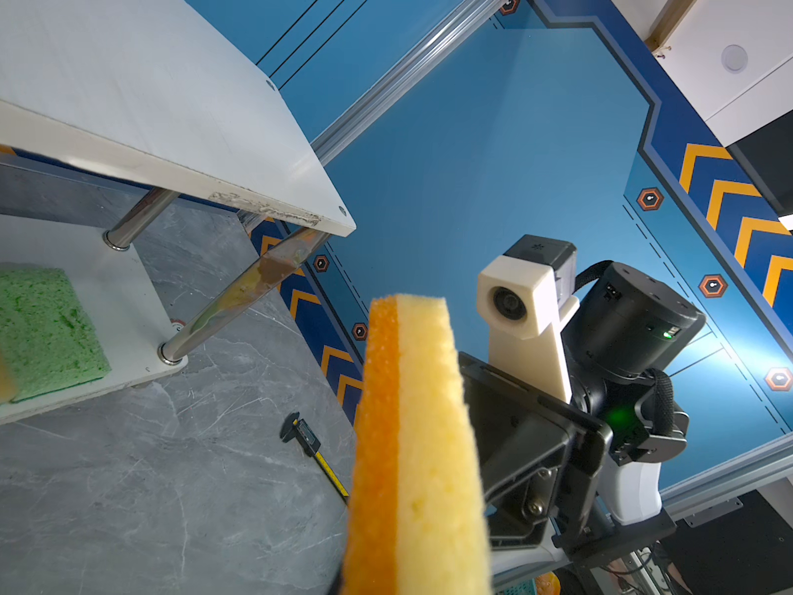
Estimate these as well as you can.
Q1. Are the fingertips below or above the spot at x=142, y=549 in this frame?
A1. Above.

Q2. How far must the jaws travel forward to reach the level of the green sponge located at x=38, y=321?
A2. Approx. 0.203 m.

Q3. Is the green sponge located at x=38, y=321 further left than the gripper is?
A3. yes

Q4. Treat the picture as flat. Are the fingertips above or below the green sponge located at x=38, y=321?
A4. Below.

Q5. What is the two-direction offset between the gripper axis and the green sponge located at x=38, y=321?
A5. Left: 0.322 m; down: 0.070 m.

